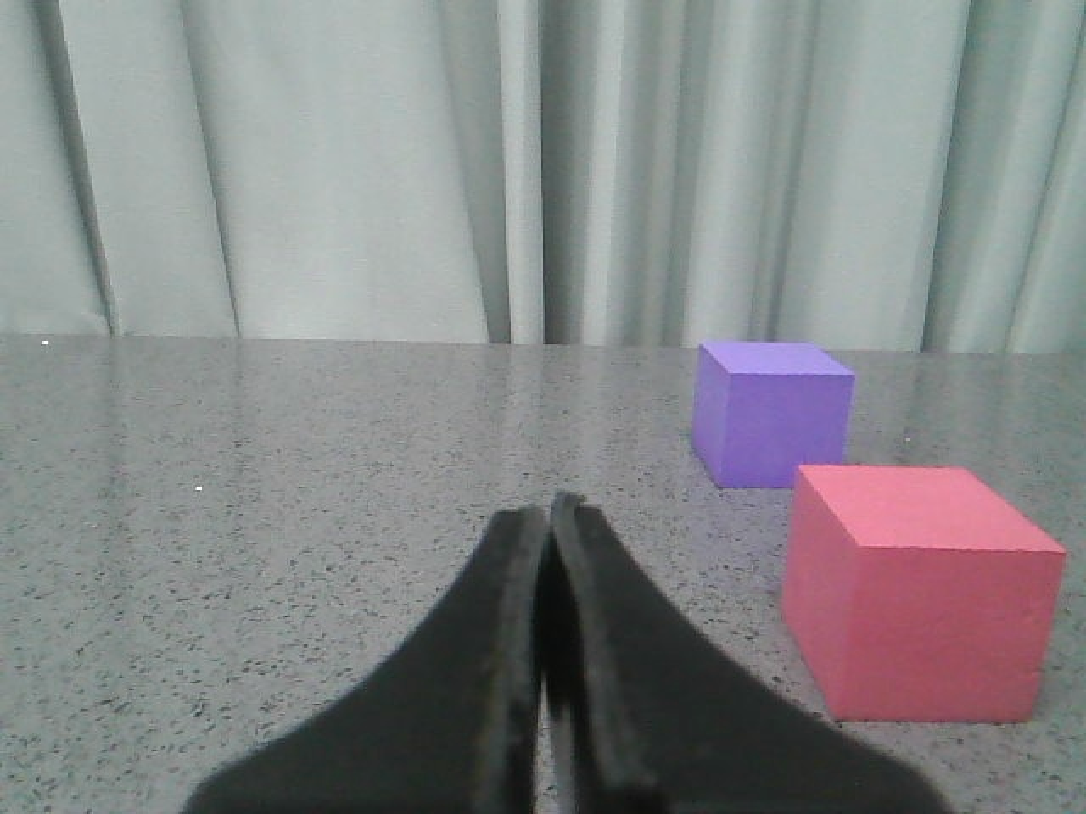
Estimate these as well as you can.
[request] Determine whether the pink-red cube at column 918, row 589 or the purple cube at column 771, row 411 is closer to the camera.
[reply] pink-red cube
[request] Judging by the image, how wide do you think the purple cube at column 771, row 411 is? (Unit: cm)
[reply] 8.2
